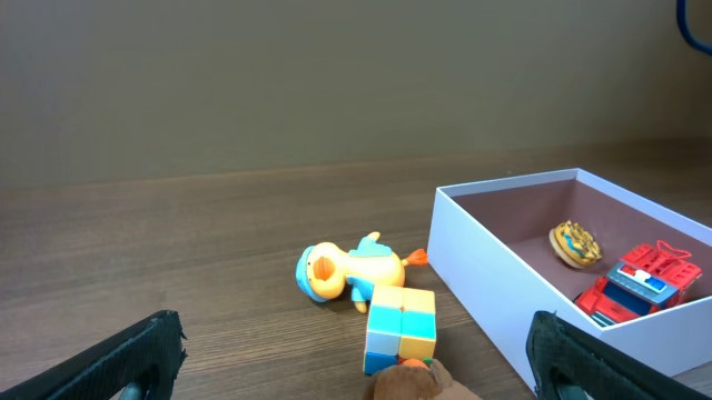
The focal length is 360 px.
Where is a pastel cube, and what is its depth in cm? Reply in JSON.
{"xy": [418, 299], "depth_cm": 28.4}
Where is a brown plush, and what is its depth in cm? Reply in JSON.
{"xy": [402, 382], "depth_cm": 20.7}
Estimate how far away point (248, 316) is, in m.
0.328
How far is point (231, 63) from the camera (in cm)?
52.7
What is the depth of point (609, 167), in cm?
66.1
